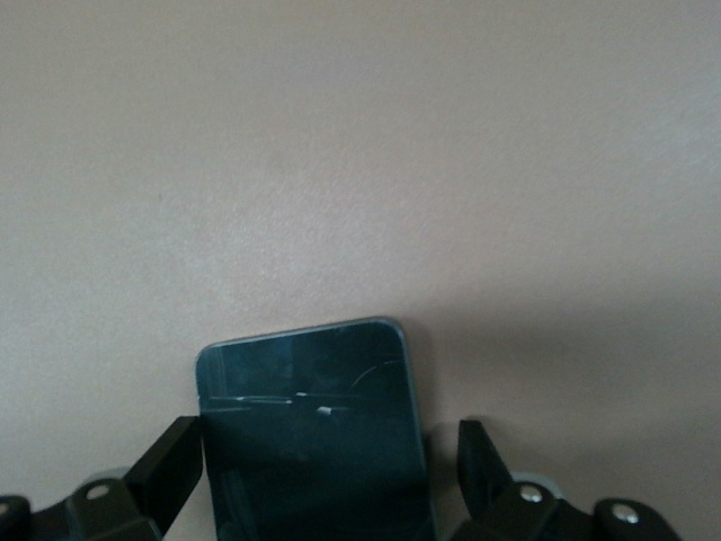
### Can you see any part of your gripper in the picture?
Yes, parts of my gripper are visible along the bottom edge.

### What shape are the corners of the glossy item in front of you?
Its visible corners are rounded.

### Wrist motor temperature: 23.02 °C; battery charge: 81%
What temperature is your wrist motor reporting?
My wrist motor is reporting 23.02 °C.

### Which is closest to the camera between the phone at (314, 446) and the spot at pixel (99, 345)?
The phone at (314, 446) is nearer.

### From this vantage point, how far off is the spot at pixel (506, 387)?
About 14.8 cm from the camera.

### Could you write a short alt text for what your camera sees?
A dark, glossy, phone-like object lies on a plain beige surface between two black gripper fingers.

